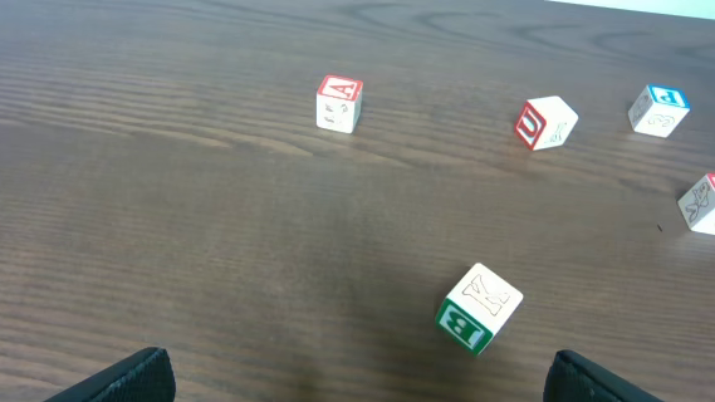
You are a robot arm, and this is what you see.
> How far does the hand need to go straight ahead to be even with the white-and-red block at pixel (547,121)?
0.243 meters ahead.
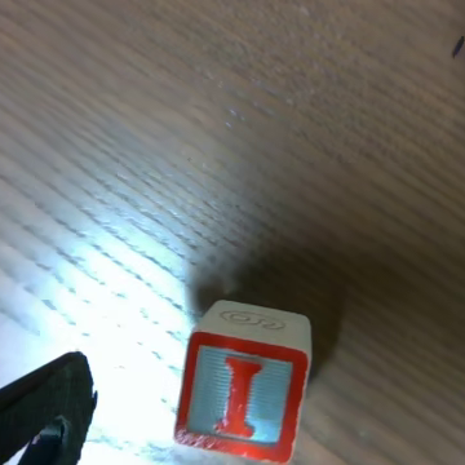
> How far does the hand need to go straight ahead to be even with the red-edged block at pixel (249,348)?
0.008 meters ahead.
